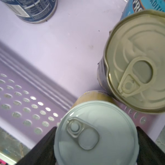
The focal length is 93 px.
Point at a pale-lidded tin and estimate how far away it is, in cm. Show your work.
Pixel: (95, 128)
Endpoints: (56, 130), (136, 130)
Size in the image = 136 - 56 = 80 px
Physical size: about 6.6 cm
Distance from the camera = focal length * physical size / size in the image = 93 * 6.6 / 80 = 7.7 cm
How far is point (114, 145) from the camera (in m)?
0.077
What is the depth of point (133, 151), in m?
0.077
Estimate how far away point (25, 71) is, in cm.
16.7
